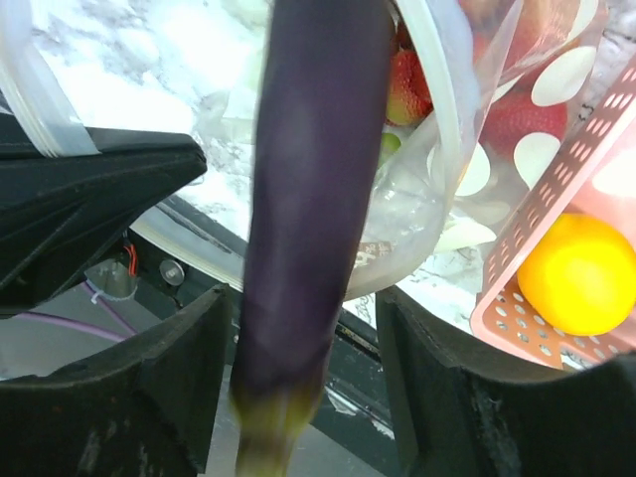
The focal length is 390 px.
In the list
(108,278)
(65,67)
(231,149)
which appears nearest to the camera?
(231,149)

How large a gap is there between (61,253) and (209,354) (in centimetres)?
6.8

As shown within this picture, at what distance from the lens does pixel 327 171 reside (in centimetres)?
11.1

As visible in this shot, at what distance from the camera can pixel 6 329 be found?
587 mm

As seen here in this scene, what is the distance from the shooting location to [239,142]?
337 millimetres

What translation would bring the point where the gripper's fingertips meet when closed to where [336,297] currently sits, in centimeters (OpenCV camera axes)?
(1.1, -0.2, -2.4)

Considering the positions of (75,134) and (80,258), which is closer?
(75,134)

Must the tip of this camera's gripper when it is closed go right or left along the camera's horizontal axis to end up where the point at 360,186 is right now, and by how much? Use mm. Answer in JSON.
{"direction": "right", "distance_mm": 17}

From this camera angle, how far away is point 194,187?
0.372 m

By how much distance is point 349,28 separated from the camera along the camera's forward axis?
10.6 cm

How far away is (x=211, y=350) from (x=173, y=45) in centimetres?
30.1

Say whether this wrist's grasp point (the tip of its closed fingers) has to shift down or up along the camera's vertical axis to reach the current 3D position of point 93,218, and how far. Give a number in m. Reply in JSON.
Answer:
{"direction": "up", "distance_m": 0.027}

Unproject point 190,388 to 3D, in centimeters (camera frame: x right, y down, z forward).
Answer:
(-3.4, 3.8, 10.0)

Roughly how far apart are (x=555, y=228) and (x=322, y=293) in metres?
0.179

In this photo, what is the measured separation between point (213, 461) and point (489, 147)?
0.517 m

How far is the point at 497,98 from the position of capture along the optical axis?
0.181m

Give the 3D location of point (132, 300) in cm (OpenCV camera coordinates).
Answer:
(-22.3, 7.0, 45.9)

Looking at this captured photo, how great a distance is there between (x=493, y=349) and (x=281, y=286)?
0.061 meters

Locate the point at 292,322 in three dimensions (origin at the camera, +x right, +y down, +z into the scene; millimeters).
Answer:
(-9, 25, 120)

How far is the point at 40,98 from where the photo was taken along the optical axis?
9.8cm

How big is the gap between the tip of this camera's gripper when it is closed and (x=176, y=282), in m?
0.309

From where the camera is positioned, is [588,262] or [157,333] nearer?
[157,333]

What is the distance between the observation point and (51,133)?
103mm

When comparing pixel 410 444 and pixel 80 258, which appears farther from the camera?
pixel 80 258

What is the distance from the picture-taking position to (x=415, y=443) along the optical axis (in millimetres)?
91

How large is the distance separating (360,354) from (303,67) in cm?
31.6

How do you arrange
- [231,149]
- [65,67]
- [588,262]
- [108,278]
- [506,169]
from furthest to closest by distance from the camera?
1. [108,278]
2. [65,67]
3. [231,149]
4. [588,262]
5. [506,169]
